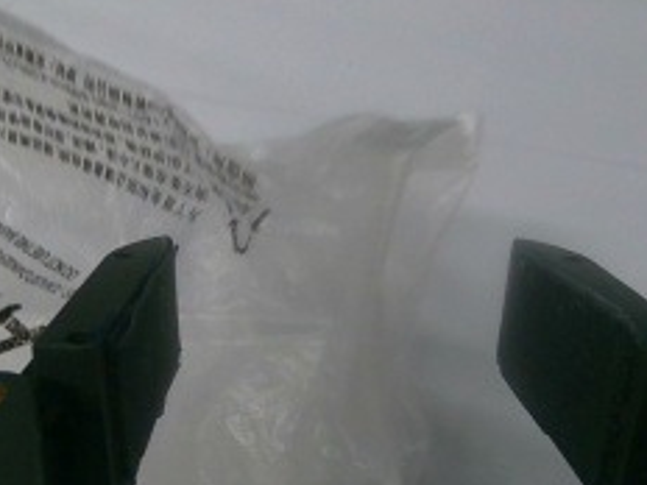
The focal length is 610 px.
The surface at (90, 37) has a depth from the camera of 19 centimeters.
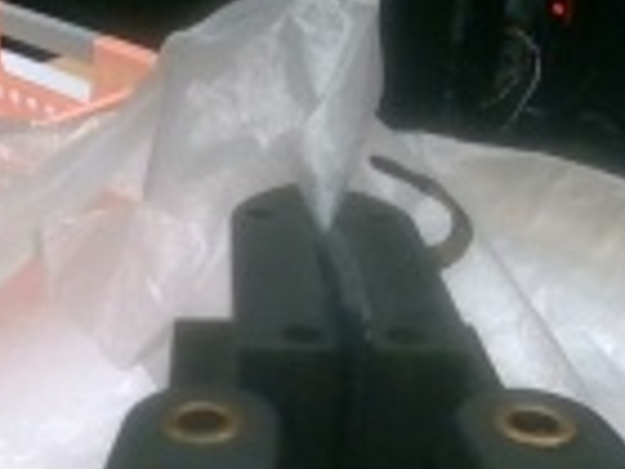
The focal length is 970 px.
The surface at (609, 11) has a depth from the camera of 197 centimeters.
